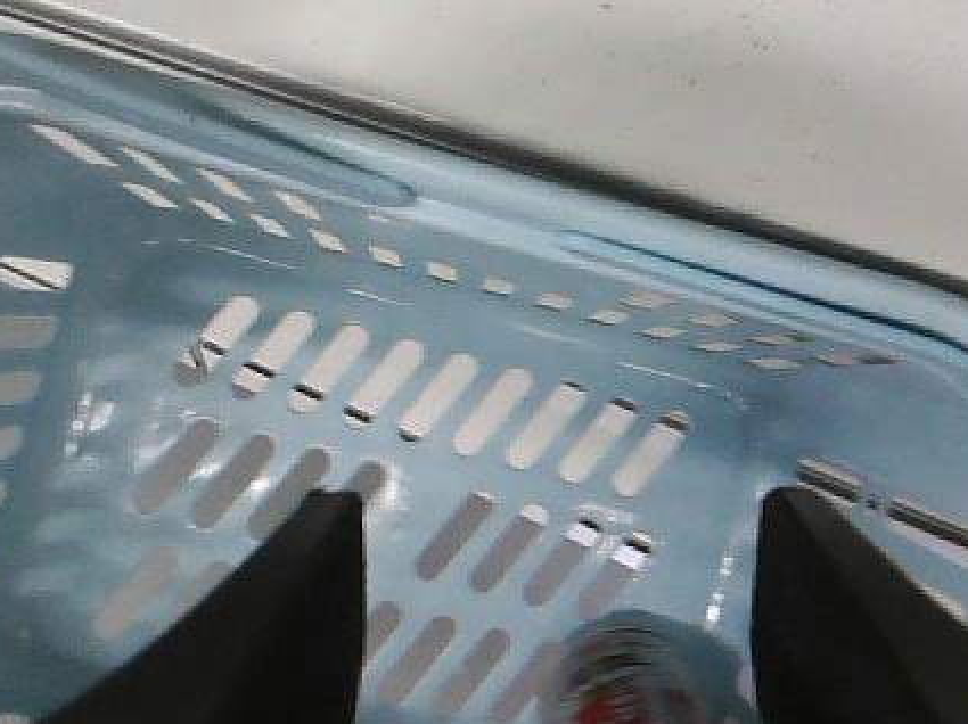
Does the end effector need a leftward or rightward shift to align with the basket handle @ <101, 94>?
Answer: Left.
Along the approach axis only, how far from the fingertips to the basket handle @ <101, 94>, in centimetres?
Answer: 9.8 centimeters.
